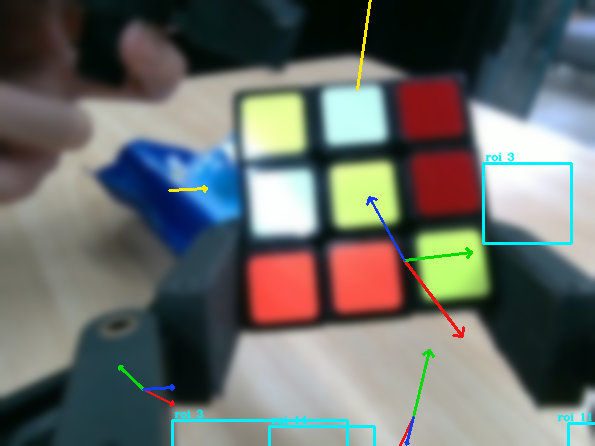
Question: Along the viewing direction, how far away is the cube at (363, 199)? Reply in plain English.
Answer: The estimated depth of the cube at (363, 199) from the camera is 9.7 cm.

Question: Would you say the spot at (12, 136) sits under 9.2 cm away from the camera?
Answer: no

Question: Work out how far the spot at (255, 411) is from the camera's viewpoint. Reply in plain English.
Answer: In camera coordinates, the spot at (255, 411) has a depth of 17.9 cm.

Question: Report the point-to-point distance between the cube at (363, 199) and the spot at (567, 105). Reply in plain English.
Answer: Between the cube at (363, 199) and the spot at (567, 105), the distance is 318.6 cm.

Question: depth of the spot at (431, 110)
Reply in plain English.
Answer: Along the camera's viewing axis, the spot at (431, 110) is 10.3 cm out.

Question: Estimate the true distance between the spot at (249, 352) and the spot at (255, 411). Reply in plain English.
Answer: A string stretched from the spot at (249, 352) to the spot at (255, 411) would measure 3.1 cm.

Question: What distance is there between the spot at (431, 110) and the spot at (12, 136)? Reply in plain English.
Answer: From the spot at (431, 110) to the spot at (12, 136) it is 14.8 cm.

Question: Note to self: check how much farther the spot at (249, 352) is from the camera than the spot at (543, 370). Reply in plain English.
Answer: The additional distance from the camera to the spot at (249, 352), beyond the spot at (543, 370), is 13.4 cm.

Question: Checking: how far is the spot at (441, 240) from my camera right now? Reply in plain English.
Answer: Measured from the camera, the spot at (441, 240) is 9.1 cm away.

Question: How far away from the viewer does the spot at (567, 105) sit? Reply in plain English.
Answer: In this image, the depth of the spot at (567, 105) is roughly 259.0 cm.

